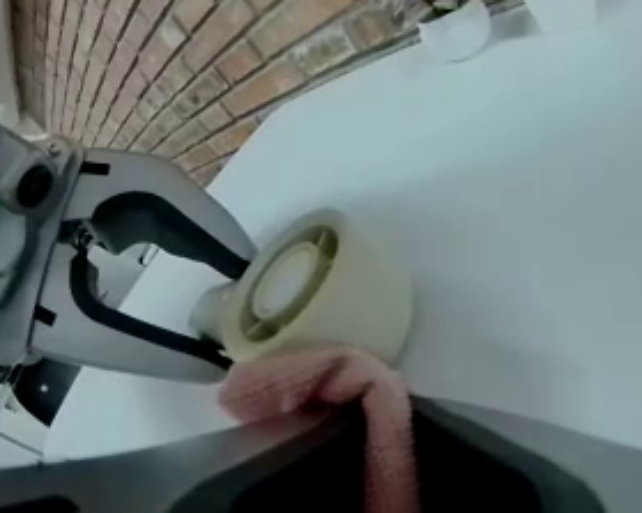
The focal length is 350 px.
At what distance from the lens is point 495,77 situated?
0.202 metres

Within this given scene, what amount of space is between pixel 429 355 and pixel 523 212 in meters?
0.071

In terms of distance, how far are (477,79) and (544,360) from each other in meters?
0.211

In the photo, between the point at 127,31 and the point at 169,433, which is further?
the point at 127,31

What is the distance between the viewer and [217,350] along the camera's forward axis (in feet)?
0.560

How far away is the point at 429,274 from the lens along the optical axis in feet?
0.473

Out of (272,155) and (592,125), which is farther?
(272,155)

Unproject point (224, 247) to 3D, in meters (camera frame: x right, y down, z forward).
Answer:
(-0.049, -0.004, 0.177)

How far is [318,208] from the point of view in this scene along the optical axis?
0.245 meters

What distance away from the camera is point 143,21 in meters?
0.549

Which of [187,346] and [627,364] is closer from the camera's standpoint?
[627,364]

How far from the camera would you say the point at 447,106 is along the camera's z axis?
0.218 meters

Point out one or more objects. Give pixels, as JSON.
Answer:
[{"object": "pink cloth", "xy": [392, 509]}]

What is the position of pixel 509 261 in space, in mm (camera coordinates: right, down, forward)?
(72, 3, 120)

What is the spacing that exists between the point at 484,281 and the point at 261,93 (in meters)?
0.556

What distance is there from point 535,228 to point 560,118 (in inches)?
2.90

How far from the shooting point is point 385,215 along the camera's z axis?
19.0 cm

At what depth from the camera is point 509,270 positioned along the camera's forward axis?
118mm
